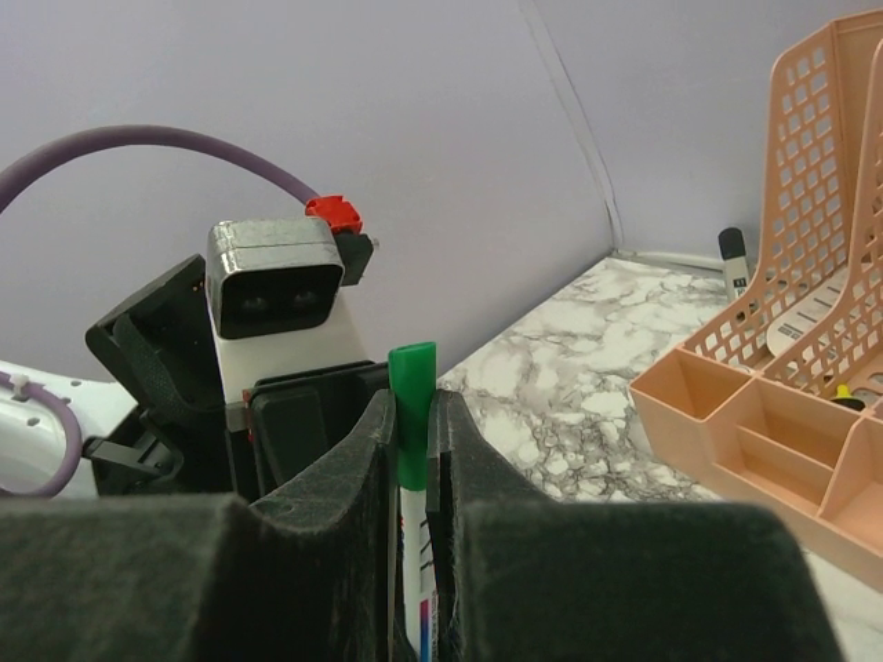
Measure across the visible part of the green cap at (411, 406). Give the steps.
Actual size ≈ 3.8 cm
Edges: (411, 345), (411, 490)
Size in pixels = 490 - 345 = 145 px
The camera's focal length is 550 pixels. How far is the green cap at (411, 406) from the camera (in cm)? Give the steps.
Distance from the camera = focal length × actual size / size in pixels = 550 × 3.8 / 145 = 14.4 cm
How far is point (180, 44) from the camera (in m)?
0.60
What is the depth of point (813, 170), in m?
0.51
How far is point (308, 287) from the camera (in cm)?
19.1
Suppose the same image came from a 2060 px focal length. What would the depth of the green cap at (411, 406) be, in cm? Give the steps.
Distance from the camera = focal length × actual size / size in pixels = 2060 × 3.8 / 145 = 54.0 cm
